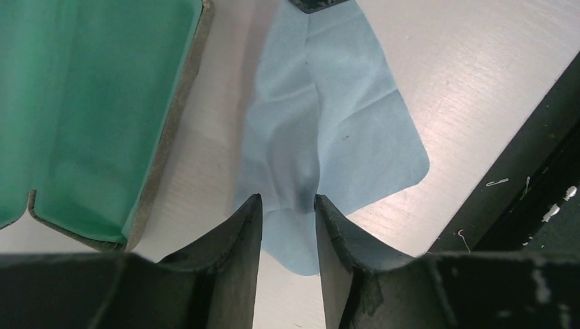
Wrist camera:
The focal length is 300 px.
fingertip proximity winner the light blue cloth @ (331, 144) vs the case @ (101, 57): The light blue cloth.
